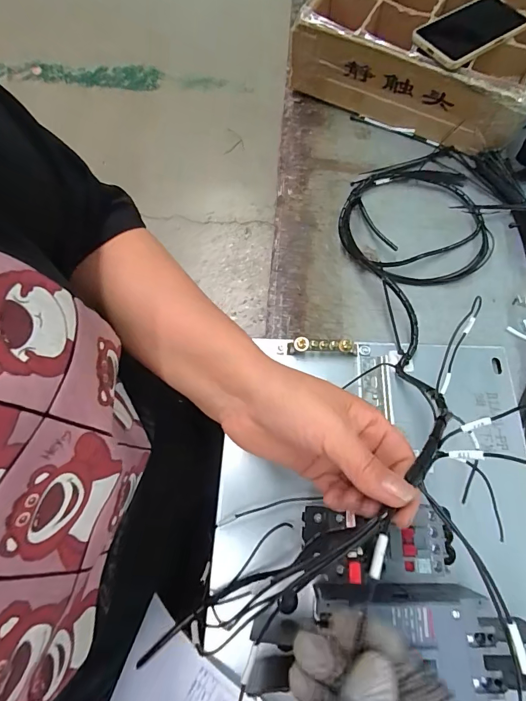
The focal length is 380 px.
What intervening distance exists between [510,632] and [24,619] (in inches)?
9.63

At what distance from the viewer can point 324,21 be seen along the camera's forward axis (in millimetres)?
455

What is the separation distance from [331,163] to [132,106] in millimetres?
1231

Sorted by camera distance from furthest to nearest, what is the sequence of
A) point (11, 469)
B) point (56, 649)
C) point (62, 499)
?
point (56, 649) → point (62, 499) → point (11, 469)

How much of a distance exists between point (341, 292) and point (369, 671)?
1.144ft

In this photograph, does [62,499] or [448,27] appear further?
[448,27]

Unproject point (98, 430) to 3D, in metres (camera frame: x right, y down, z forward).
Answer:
(-0.084, 0.040, 0.221)

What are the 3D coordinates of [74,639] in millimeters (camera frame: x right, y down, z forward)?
(-106, 166, 258)

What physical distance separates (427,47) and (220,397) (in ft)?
1.675

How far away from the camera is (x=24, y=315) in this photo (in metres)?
0.185

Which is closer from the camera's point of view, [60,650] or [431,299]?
[60,650]

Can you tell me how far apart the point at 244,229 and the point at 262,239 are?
0.212ft

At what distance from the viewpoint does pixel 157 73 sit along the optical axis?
4.515 ft

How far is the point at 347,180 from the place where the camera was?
50.3cm

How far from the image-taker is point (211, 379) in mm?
261

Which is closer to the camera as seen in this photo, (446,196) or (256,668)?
(256,668)

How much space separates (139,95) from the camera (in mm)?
1366

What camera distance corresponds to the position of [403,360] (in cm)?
39.5

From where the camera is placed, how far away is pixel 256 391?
0.795ft

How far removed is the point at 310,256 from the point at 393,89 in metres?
0.272

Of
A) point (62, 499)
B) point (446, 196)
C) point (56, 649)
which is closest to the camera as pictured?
point (62, 499)

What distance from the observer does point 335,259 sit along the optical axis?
465 millimetres

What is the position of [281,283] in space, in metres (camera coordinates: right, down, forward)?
(0.028, -0.087, 0.458)
